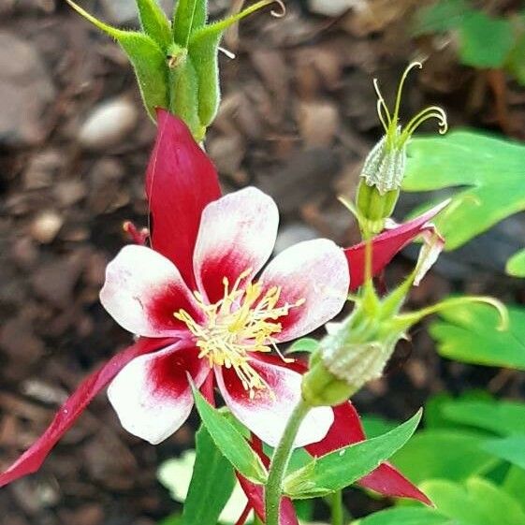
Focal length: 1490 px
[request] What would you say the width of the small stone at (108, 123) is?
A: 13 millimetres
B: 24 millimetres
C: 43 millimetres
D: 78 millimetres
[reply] A
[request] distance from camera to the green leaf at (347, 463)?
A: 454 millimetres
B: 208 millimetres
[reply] B
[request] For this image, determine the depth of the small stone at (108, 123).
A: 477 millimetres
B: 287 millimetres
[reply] A
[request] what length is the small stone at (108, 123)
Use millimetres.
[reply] 21 millimetres.
